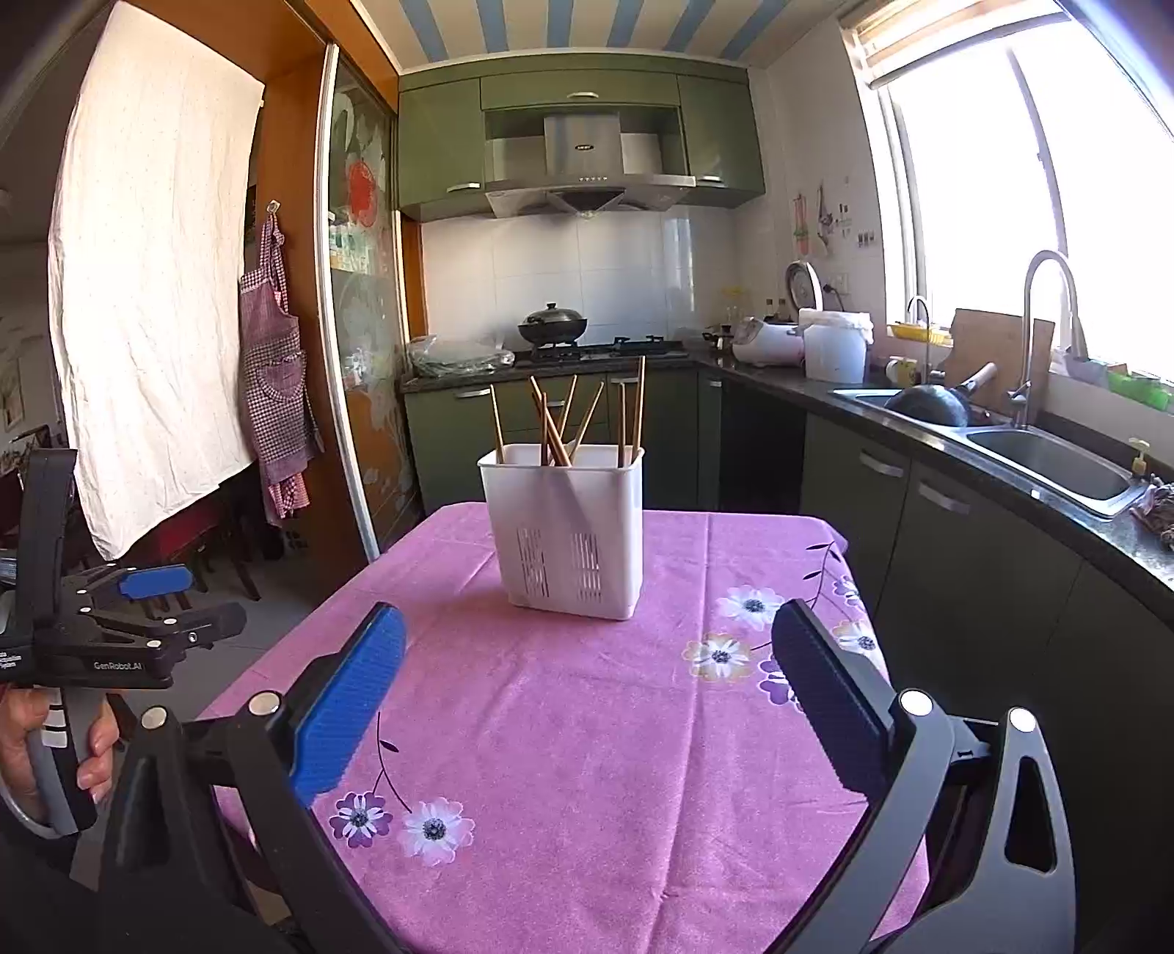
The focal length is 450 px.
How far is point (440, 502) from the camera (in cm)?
200.8
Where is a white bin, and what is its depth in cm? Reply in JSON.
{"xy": [569, 528], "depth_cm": 39.3}
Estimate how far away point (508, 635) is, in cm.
41.0
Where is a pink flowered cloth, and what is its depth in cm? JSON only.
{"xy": [556, 783], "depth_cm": 25.5}
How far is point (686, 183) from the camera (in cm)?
163.6
